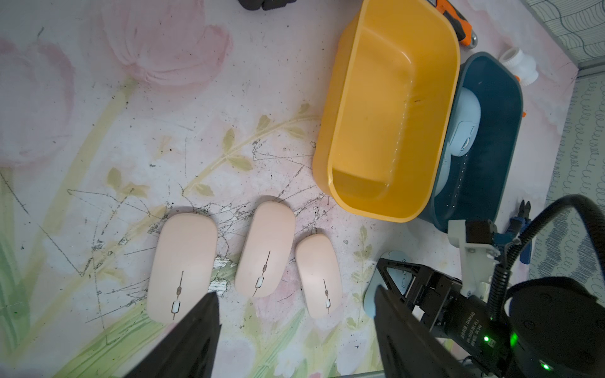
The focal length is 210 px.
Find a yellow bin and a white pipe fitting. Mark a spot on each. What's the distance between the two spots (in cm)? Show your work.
Yellow bin: pixel (395, 70), depth ≈ 31.5 cm
White pipe fitting: pixel (520, 62), depth ≈ 38.3 cm
Difference in the image plane ≈ 26.2 cm
Depth difference = 38.3 - 31.5 = 6.8 cm
Total distance = sqrt(difference in the image plane^2 + depth difference^2) = sqrt(26.2^2 + 6.8^2) = 27.1 cm
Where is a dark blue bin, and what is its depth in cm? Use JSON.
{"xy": [469, 197], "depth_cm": 37.7}
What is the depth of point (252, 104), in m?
0.248
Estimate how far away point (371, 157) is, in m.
0.315
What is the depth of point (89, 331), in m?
0.210
